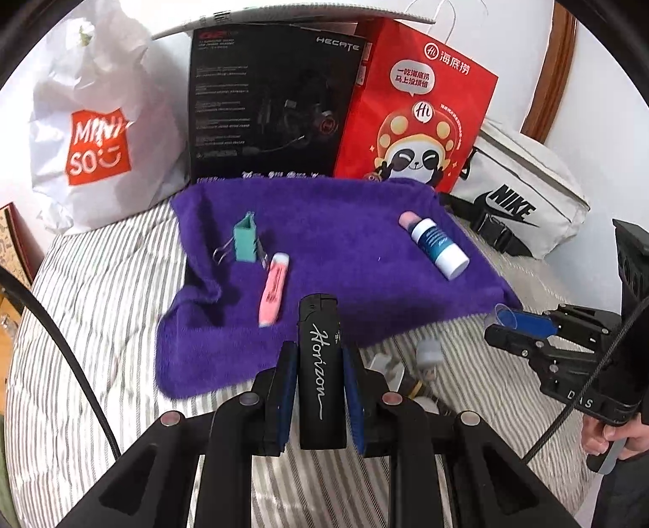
- What's the distance from my viewpoint to the pink highlighter at (273, 290)? In cm, please. Tell me briefly.
- Depth: 21.4 cm.
- From where the camera sits, does the green binder clip at (245, 239) lie nearer than the black box at (273, 104)? Return a boolean.
- true
- Distance of the purple towel at (332, 260) from the lens? In cm, please. Answer in a sentence.
- I'd say 27.0 cm.
- Please report the distance between the lens and the blue label at (437, 243). In cm, please. Tell me briefly.
- About 28.5 cm from the camera.
- How far away does the black lighter at (321, 370) sit from the point where this was shot? In cm, please. Tell me briefly.
- Looks like 11.0 cm.
- Range to the red bag at (420, 112)? In cm, please. Tell me briefly.
- Close to 31.1 cm.
- Depth-wise, pixel (266, 182) or the Nike pouch at (522, 197): which comes first? Answer in a sentence.
- Pixel (266, 182) is the nearer one.
- What is the depth value of pixel (452, 288)? In cm, please. Tell me briefly.
- Maybe 27.6 cm.
